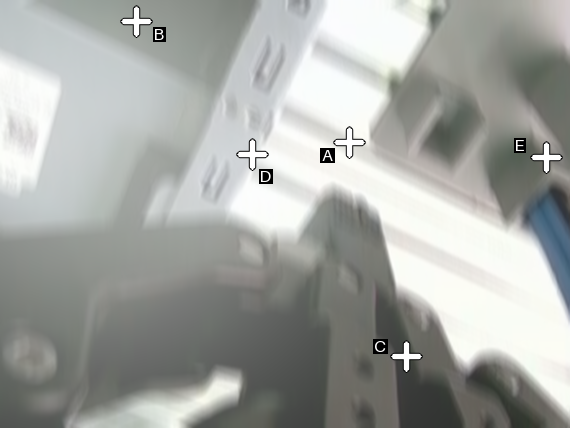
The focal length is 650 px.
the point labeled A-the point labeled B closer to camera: The point labeled B.
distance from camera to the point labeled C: 111 millimeters.
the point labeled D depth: 189 millimeters.
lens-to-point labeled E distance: 331 millimeters.
